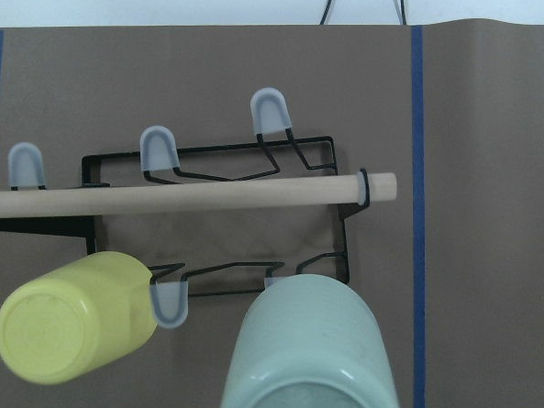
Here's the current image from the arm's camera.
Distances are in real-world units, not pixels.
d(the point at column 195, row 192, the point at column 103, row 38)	28cm.
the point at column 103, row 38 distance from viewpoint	41cm.
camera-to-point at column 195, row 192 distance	21cm.
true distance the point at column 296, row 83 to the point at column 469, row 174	18cm.
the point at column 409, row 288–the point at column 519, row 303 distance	10cm.
